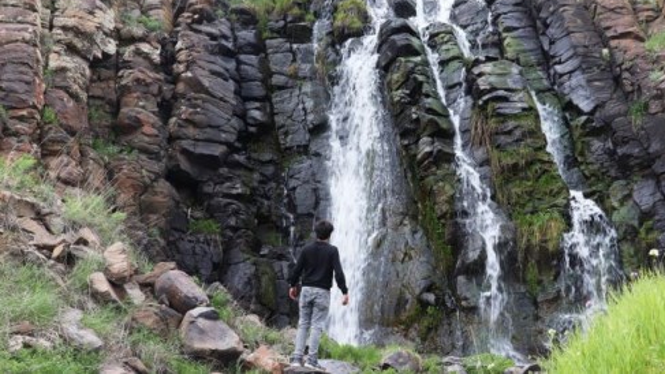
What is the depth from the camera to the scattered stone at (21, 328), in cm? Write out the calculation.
Opposite edges: (10, 328), (34, 329)
Physical span parallel to the image plane ≈ 23.2 cm
Span in pixels = √((34 − 10)² + (329 − 328)²) = 24 px
Focal length ≈ 640 px
Depth = focal length × physical span ÷ span in pixels = 640 × 23.2 ÷ 24 = 618.7 cm
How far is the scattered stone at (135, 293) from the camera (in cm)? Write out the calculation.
Opposite edges: (126, 282), (141, 304)
Physical span parallel to the image plane ≈ 33.7 cm
Span in pixels = √((141 − 126)² + (304 − 282)²) = 27 px
Depth = focal length × physical span ÷ span in pixels = 640 × 33.7 ÷ 27 = 798.8 cm
